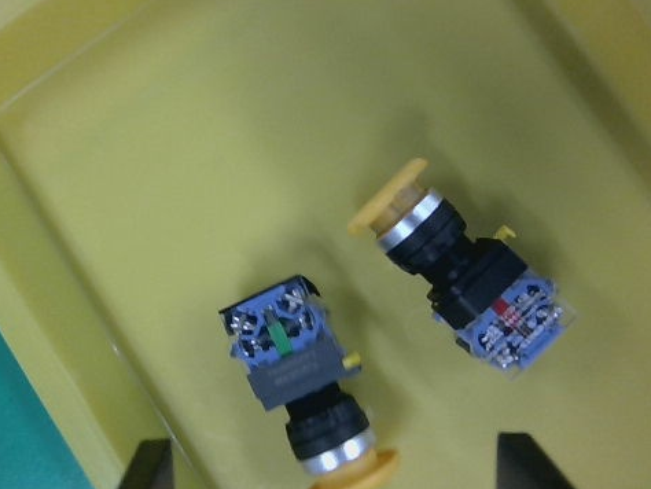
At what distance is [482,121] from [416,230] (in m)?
0.060

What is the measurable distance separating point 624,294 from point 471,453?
0.082m

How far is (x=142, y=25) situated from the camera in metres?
0.257

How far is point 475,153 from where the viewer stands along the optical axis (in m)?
0.250

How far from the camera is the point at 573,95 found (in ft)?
0.815

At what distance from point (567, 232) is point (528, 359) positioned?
0.180 ft

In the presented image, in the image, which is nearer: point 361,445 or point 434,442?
point 361,445

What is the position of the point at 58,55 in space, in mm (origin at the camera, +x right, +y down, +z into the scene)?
(-109, -77, 253)

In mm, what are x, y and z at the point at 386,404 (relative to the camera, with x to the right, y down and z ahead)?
(23, 61, 249)

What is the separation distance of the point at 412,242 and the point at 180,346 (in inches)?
4.03

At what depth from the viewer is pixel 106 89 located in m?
0.257

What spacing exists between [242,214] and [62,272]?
0.076 metres

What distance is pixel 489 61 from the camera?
0.250 meters

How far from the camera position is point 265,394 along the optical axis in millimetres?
222

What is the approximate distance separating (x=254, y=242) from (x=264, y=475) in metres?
0.091

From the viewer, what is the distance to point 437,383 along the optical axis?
0.248m

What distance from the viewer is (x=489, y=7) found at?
0.822 ft

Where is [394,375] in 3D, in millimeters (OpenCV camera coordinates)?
(26, 50, 249)

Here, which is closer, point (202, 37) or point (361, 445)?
point (361, 445)

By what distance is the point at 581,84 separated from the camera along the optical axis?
0.814 ft
